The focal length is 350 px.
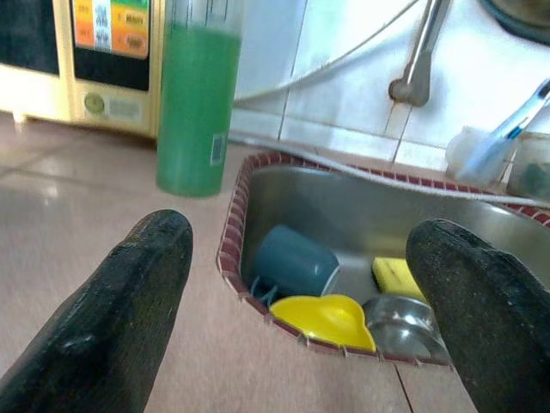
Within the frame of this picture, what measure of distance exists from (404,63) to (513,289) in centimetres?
51.3

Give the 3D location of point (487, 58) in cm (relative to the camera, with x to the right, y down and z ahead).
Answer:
(31.2, -21.8, 50.6)

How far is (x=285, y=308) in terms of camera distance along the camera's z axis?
34.4 cm

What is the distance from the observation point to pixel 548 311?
6.1 cm

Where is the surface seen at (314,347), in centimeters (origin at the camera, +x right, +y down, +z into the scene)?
(2.0, 7.3, 17.9)

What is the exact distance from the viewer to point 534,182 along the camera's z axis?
0.482 m

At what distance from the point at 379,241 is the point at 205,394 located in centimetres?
42.5

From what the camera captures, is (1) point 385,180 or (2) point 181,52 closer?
(2) point 181,52

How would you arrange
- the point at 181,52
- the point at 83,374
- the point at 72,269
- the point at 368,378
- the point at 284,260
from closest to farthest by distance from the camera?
the point at 83,374 → the point at 368,378 → the point at 72,269 → the point at 181,52 → the point at 284,260

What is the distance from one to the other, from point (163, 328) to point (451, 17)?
22.36 inches

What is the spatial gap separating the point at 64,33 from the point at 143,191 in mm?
172

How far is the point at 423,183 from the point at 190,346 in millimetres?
431

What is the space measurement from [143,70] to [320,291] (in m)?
0.303

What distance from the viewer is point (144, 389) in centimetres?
7.0

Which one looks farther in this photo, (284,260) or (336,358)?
(284,260)

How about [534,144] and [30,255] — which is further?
[534,144]

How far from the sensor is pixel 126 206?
0.269 metres

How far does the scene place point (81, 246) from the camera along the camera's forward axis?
0.701 feet

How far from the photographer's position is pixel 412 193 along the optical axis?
491 mm

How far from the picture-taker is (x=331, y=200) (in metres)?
0.497

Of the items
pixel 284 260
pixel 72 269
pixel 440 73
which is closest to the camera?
pixel 72 269

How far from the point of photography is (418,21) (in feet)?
1.569

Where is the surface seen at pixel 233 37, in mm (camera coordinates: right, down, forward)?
(-33, -128, 260)
